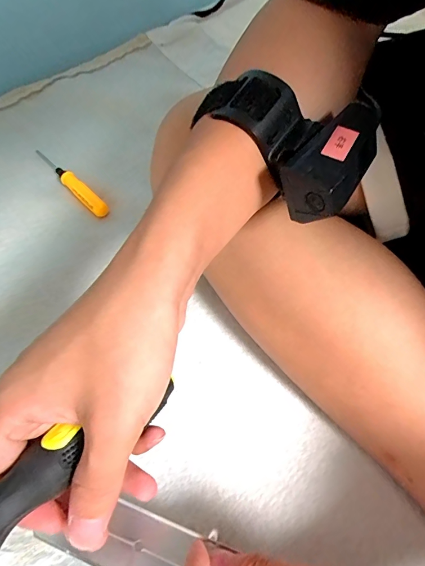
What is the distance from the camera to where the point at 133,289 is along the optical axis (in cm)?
15.4

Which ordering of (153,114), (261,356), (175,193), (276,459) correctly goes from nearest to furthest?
(175,193), (276,459), (261,356), (153,114)

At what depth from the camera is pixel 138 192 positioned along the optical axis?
15.43 inches

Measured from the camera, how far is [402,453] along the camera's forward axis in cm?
22.6

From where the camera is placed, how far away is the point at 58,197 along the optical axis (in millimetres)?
394

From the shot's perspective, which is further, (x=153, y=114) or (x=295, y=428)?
(x=153, y=114)

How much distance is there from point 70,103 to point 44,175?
0.374 ft

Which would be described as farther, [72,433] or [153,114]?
[153,114]

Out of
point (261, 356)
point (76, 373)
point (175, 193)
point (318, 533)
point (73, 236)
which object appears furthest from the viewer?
point (73, 236)

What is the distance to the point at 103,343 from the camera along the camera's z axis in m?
0.147

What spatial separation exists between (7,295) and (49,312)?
0.142 feet

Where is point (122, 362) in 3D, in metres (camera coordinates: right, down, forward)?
(-0.035, 0.031, 0.145)

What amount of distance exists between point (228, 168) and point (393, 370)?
0.511 ft

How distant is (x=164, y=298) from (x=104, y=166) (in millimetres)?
304

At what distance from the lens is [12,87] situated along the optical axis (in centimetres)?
46.8

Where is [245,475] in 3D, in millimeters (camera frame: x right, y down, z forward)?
(23, 134, 254)

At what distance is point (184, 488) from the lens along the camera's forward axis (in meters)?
0.251

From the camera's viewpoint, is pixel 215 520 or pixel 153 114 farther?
pixel 153 114

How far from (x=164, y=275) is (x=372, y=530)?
0.217 m

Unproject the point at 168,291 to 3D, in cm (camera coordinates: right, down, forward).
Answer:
(-1.9, 0.4, 16.0)

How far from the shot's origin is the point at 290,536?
23.3cm

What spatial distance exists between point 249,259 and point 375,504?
183 mm

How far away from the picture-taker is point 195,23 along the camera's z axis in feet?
1.756
